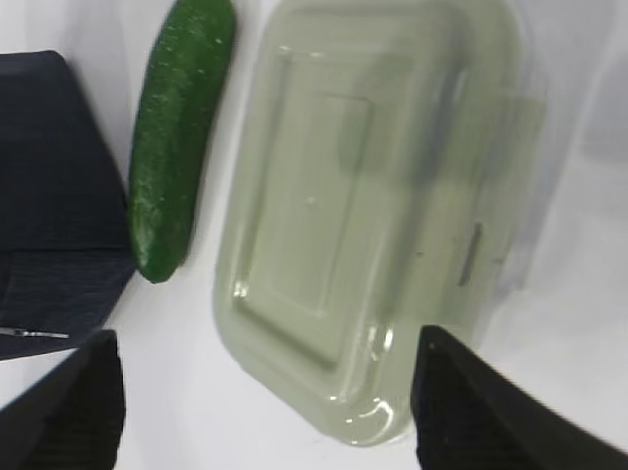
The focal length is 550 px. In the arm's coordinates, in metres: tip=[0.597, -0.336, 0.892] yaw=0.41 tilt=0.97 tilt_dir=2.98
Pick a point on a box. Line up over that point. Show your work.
Box: pixel (370, 204)
Where the gripper would land: (508, 328)
Offset right in the picture: about -0.012 m
Offset up in the picture: about 0.040 m
Picture right, in the arm's axes = (cos(yaw), sin(yaw)) = (cos(0.41), sin(0.41)) = (0.917, 0.399)
Picture up, in the arm's axes = (-sin(yaw), cos(yaw)) = (-0.399, 0.917)
Move = offset right * picture right + offset up * picture up = -0.012 * (0.917, 0.399) + 0.040 * (-0.399, 0.917) = (-0.027, 0.032) m
Target = tip + move = (0.597, -0.336) + (-0.027, 0.032) = (0.570, -0.304) m
Distance to move = sqrt((-0.027)^2 + 0.032^2) = 0.042 m
Already lined up (within 0.02 m)? 0.042 >= 0.02, so no
